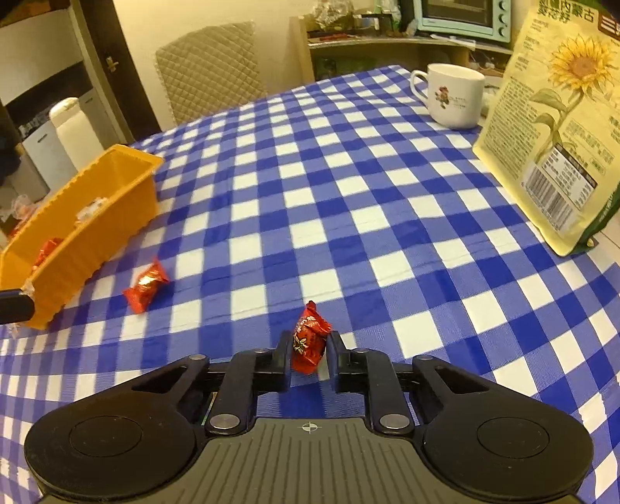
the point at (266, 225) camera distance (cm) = 26.2
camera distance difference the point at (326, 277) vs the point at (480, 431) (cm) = 16.9
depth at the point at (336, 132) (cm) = 36.2
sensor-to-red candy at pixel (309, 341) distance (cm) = 13.9
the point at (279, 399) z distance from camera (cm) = 16.5
